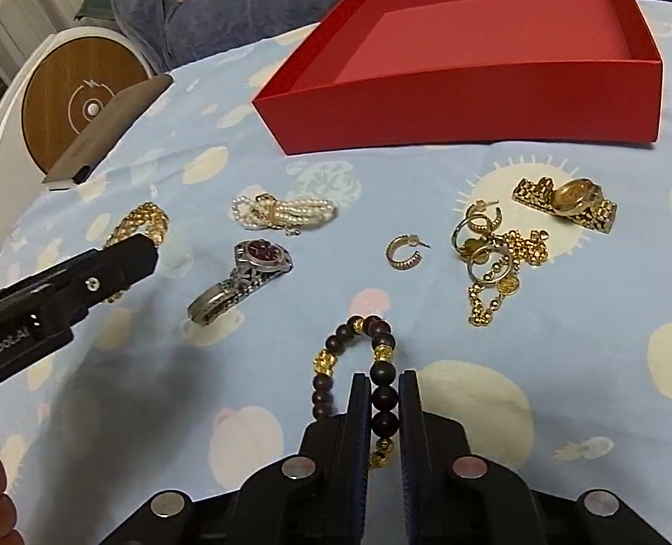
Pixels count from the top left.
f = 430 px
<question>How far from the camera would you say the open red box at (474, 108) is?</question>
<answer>Approximately 20.3cm</answer>
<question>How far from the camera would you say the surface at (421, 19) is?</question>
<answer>Approximately 34.9cm</answer>
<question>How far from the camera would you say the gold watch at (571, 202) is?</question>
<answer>Approximately 16.5cm</answer>
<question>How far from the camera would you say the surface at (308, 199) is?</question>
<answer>Approximately 25.4cm</answer>
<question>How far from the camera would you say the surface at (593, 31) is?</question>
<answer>Approximately 24.2cm</answer>
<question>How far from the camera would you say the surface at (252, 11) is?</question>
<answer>Approximately 89.8cm</answer>
